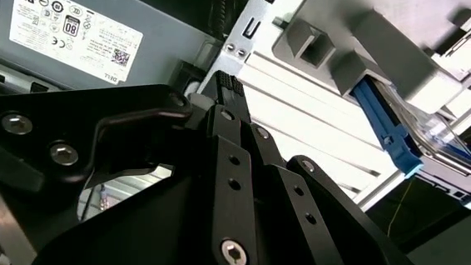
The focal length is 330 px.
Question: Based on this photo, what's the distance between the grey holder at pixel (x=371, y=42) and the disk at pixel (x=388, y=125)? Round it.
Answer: Around 3 inches.

